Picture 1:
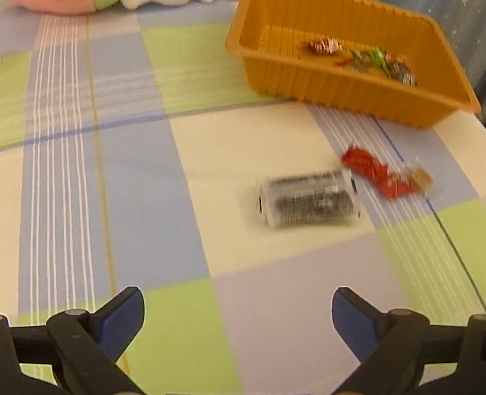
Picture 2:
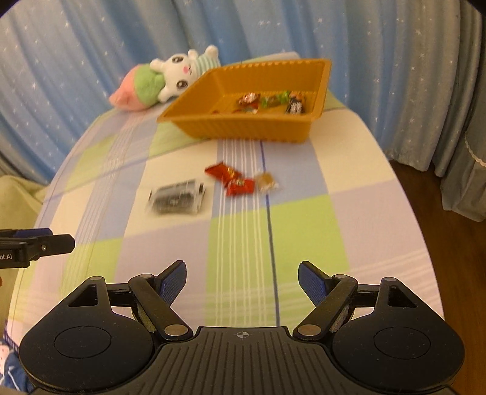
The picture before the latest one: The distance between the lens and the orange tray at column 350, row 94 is 374mm.
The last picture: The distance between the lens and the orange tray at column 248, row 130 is 329mm.
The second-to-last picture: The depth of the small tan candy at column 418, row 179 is 343mm.
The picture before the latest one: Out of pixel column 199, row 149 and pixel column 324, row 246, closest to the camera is pixel column 324, row 246.
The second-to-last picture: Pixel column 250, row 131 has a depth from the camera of 369mm.
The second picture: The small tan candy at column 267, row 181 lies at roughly 284mm from the camera.
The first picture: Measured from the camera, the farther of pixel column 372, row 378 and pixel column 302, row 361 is pixel column 302, row 361.
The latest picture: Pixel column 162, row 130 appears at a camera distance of 462mm.
